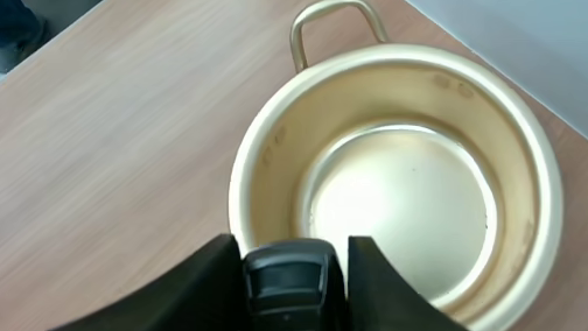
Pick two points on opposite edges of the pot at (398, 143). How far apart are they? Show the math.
Real span ≈ 16.2 cm
Edges: (260, 112), (561, 216)
Span in pixels = √((561 - 260)² + (216 - 112)²) = 318 px
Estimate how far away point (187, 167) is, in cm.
32.7
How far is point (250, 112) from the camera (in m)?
0.335
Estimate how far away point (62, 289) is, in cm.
30.8
